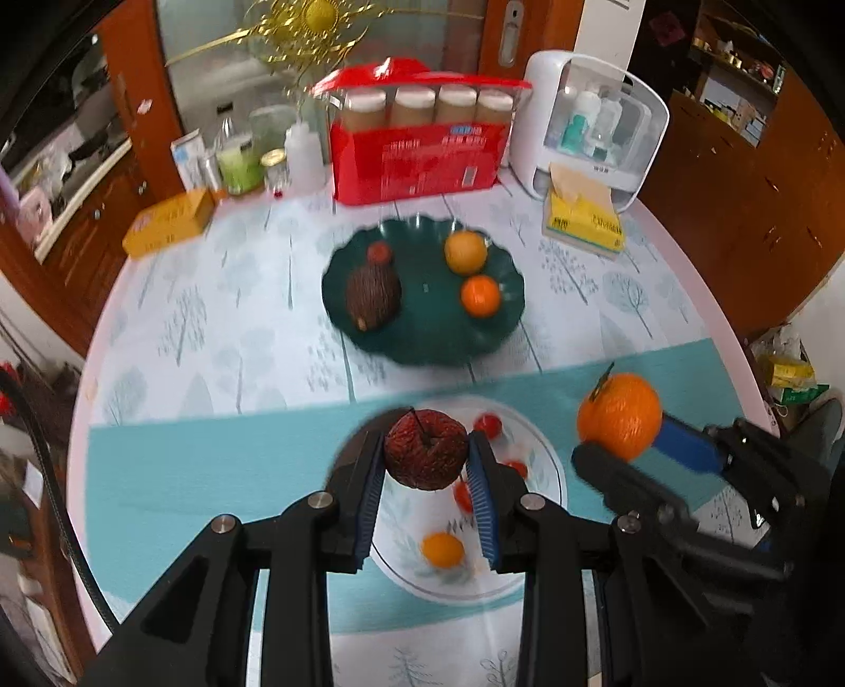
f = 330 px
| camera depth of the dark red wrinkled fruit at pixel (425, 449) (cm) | 10.5 |
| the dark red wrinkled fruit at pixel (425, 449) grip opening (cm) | 2.9 |
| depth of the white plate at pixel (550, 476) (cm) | 29.2 |
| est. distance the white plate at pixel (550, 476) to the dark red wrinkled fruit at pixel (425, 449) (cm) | 24.2 |
